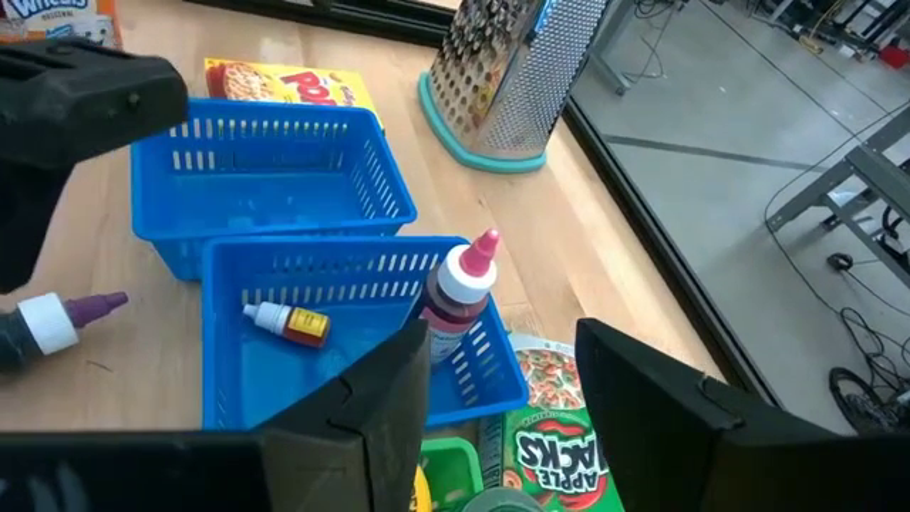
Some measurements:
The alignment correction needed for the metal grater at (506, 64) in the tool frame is 30 mm to the right and 73 mm up.
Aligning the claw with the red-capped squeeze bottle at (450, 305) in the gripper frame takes 15 mm to the left and 44 mm down.
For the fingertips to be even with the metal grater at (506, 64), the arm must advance 321 mm.
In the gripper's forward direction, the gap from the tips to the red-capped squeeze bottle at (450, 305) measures 106 mm.
